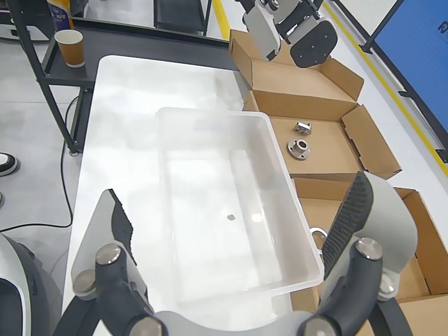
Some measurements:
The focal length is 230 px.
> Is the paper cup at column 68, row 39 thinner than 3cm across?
No
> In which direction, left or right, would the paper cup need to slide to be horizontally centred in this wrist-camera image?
Right
